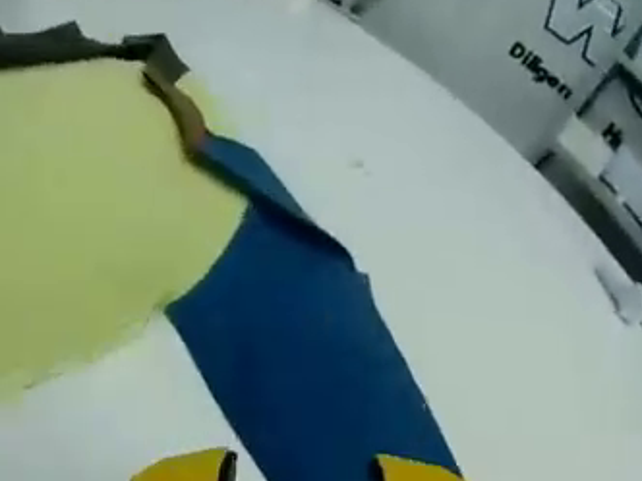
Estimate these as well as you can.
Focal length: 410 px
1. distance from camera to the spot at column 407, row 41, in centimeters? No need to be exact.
From the viewpoint of this photo, the spot at column 407, row 41 is 241 centimeters away.
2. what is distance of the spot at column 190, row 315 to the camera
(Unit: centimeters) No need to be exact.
The spot at column 190, row 315 lies at roughly 21 centimeters from the camera.
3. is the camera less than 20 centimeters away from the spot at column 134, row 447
yes
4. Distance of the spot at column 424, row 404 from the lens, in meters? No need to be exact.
From where the picture was taken, the spot at column 424, row 404 is about 0.24 meters away.
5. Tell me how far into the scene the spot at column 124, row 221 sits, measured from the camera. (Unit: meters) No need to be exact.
In camera coordinates, the spot at column 124, row 221 has a depth of 0.23 meters.
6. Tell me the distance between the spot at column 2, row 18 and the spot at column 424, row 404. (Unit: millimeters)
The spot at column 2, row 18 and the spot at column 424, row 404 sit about 614 millimeters from each other.
